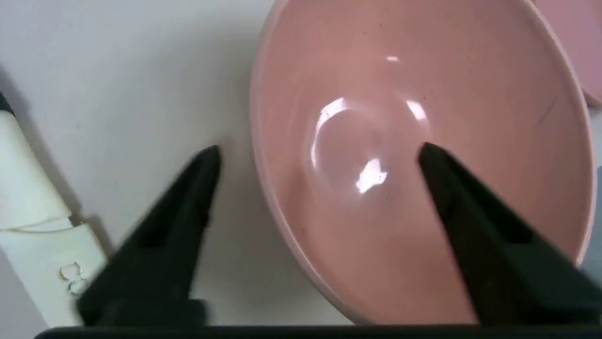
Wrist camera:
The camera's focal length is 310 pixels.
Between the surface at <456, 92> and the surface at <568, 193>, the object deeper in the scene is the surface at <456, 92>.
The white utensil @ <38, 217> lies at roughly 12.8 cm from the camera.
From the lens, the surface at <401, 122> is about 17.7 cm away.
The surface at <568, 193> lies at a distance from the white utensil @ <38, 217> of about 24.0 cm.
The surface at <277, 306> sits 16.3 cm from the camera.
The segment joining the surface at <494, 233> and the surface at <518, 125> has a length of 10.3 cm.
